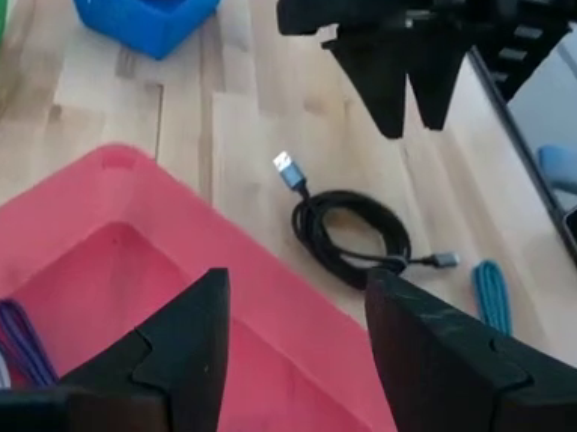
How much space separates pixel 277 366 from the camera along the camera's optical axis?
0.307 metres

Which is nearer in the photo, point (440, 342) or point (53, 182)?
point (440, 342)

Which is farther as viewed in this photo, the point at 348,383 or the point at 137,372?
the point at 348,383

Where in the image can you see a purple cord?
[18, 339]

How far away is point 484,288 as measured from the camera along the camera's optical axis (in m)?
0.381

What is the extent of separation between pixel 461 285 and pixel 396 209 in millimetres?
79

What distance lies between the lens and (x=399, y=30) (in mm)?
275

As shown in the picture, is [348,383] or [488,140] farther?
[488,140]

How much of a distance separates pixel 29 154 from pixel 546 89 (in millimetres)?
2482

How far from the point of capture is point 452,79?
1.125 feet

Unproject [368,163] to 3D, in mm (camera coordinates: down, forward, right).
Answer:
(-47, 441, 70)

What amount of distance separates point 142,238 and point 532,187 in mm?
375

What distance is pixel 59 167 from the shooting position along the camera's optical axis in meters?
0.345

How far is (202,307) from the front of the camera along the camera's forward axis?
0.083 meters

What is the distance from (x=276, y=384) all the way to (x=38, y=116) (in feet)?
0.879

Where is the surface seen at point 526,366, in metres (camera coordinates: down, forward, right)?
(0.020, 0.066, 0.031)

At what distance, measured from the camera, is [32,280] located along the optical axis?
0.948 ft

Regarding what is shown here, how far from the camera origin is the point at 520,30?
2.439 feet
